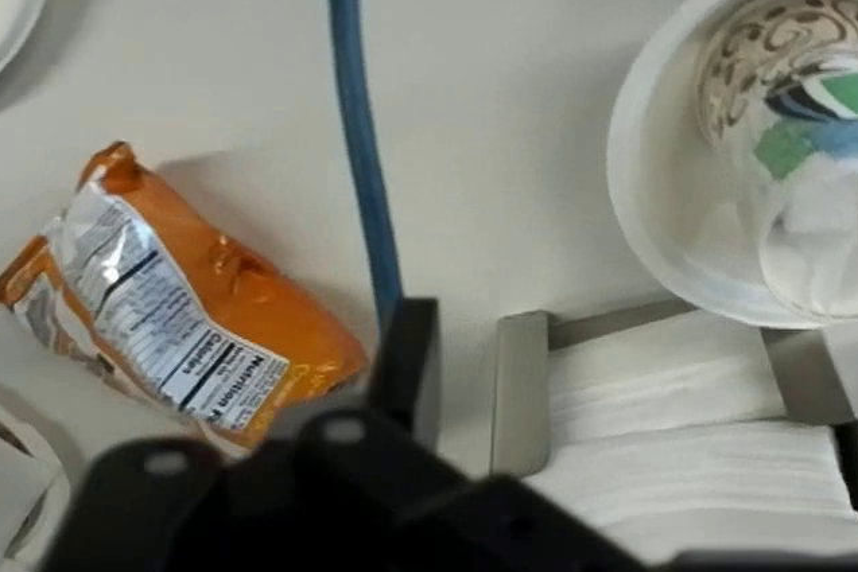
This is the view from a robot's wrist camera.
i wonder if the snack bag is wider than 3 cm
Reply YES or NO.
YES

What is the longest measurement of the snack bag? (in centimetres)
11.9 cm

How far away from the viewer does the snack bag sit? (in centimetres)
39.0 cm

